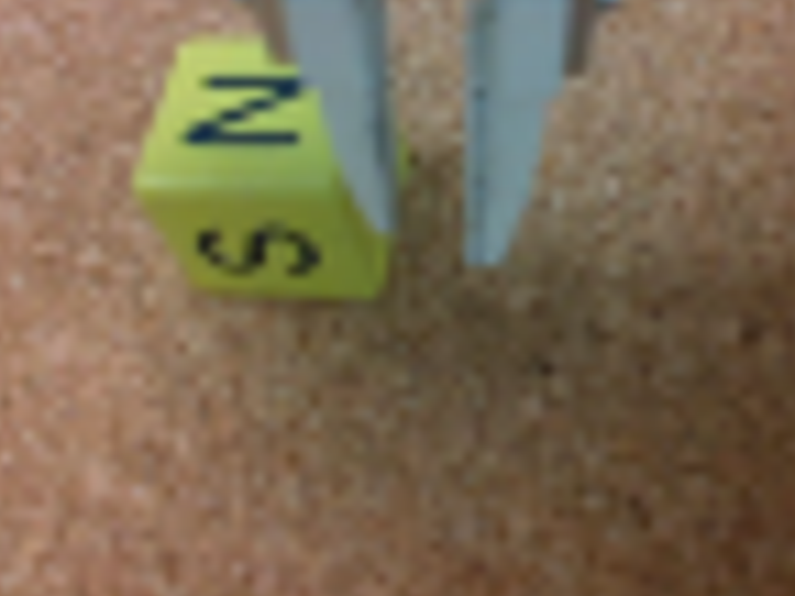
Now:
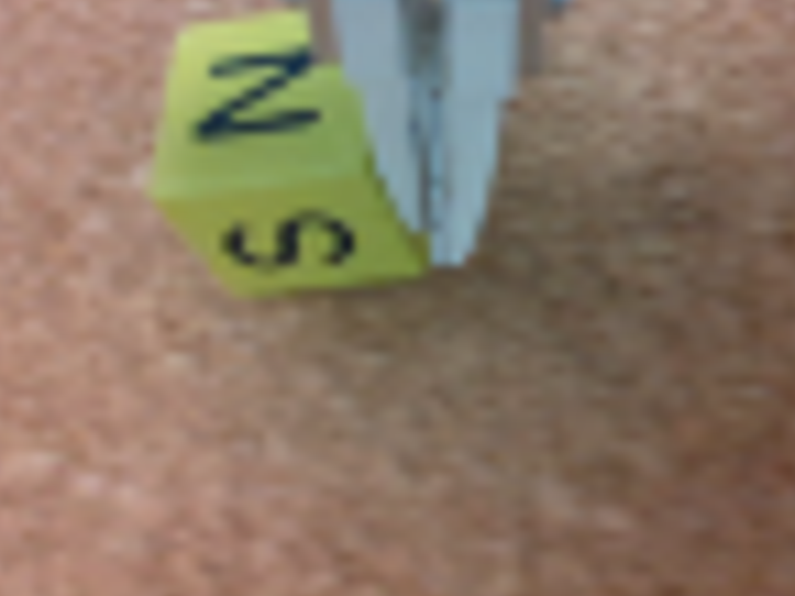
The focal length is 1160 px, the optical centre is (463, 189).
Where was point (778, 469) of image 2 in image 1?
[290, 459]
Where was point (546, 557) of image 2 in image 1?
[84, 526]
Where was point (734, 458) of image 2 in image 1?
[258, 449]
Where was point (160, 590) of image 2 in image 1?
out of view
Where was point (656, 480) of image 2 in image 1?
[191, 465]
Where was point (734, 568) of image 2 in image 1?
[233, 540]
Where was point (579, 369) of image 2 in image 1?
[154, 369]
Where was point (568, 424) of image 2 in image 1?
[132, 415]
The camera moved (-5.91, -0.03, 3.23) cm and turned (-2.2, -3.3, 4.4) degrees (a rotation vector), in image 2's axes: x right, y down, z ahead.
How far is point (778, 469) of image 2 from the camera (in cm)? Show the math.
Match in image 1: (290, 459)
Lens distortion: small
Corrected for the turn = (290, 459) rotated by (2.2, 3.3, -4.4) degrees = (378, 421)
Disparity in x = 378 - 778 = -400 px
Pixels from centre = 378 - 463 = -85 px
Depth = (focal length * move right - pixels from centre * move ahead) / disparity = (1160 * (-5.91) - (-85) * 3.23) / (-400) = (-6855.6 - (-274.55)) / (-400) = -6581.05 / (-400) = 16.5 cm
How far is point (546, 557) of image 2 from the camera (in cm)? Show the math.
Match in image 1: (84, 526)
Lens distortion: small
Corrected for the turn = (84, 526) rotated by (2.2, 3.3, -4.4) degrees = (185, 498)
Disparity in x = 185 - 546 = -361 px
Pixels from centre = 185 - 463 = -278 px
Depth = (focal length * move right - pixels from centre * move ahead) / disparity = (1160 * (-5.91) - (-278) * 3.23) / (-361) = (-6855.6 - (-897.94)) / (-361) = -5957.66 / (-361) = 16.5 cm
